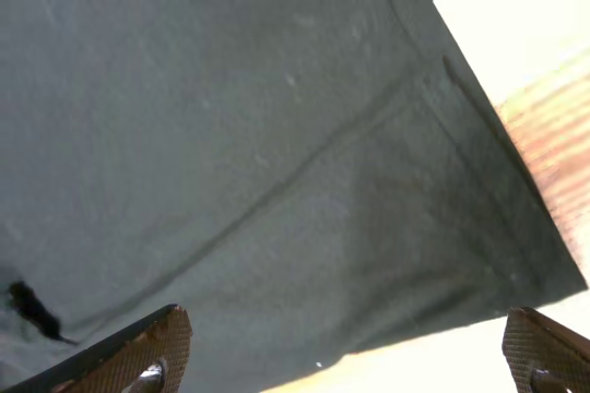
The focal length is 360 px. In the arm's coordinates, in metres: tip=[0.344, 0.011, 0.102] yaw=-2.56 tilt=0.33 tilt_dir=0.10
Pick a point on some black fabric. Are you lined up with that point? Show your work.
Black fabric: at (263, 173)
Where the gripper would land: (404, 206)
Error right in the image: about -0.088 m
Error up in the image: about 0.012 m
Image right, in the arm's axes = (cos(yaw), sin(yaw)) = (cos(-2.56), sin(-2.56)) = (-0.836, -0.549)
Image up, in the arm's axes = (-sin(yaw), cos(yaw)) = (0.549, -0.836)
Move = error right * image right + error up * image up = -0.088 * (-0.836, -0.549) + 0.012 * (0.549, -0.836) = (0.080, 0.038) m
Target = tip + move = (0.344, 0.011) + (0.080, 0.038) = (0.424, 0.049) m
Distance to move = sqrt(0.080^2 + 0.038^2) = 0.089 m
Lined up (within 0.02 m)? 0.089 >= 0.02, so no
